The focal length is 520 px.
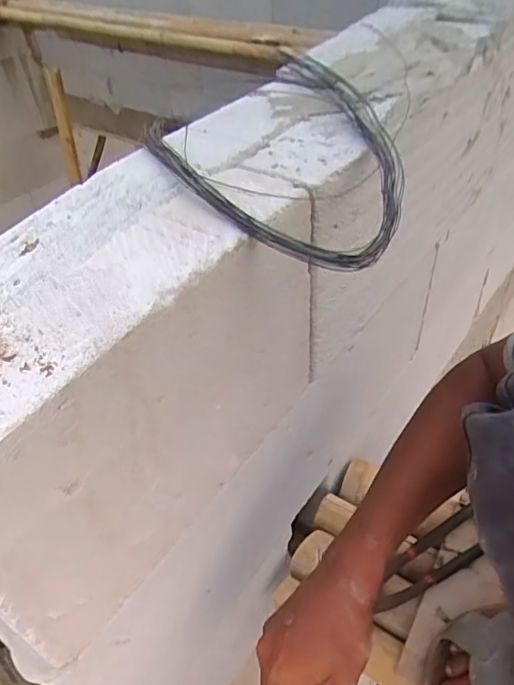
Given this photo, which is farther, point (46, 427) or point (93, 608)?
point (93, 608)

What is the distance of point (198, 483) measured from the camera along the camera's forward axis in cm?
37.7

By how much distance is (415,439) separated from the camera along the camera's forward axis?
0.430 m

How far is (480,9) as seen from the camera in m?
0.565

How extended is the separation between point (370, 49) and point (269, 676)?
54.1 cm

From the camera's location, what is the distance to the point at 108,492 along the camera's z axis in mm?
294

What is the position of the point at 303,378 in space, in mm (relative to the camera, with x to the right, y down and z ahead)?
(42, 32, 465)

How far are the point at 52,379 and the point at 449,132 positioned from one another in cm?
46.0

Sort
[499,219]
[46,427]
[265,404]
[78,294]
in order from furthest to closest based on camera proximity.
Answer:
[499,219] → [265,404] → [78,294] → [46,427]

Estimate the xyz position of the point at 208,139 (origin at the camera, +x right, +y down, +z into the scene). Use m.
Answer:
(-0.038, -0.159, 0.407)

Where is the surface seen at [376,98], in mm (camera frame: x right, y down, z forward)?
(103, -211, 449)

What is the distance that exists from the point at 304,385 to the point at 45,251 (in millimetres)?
250

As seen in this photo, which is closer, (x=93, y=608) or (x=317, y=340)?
(x=93, y=608)

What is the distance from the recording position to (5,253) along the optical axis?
12.56 inches

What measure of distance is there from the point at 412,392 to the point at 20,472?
2.388 feet

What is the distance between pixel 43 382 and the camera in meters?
0.238

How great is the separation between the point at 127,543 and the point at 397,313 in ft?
1.423

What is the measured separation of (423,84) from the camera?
0.462 meters

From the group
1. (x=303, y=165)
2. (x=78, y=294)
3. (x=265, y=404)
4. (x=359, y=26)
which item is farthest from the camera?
(x=359, y=26)

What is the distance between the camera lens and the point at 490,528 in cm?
24.7

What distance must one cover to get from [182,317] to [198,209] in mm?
82

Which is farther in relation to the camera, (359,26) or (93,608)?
(359,26)

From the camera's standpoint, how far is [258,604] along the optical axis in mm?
617
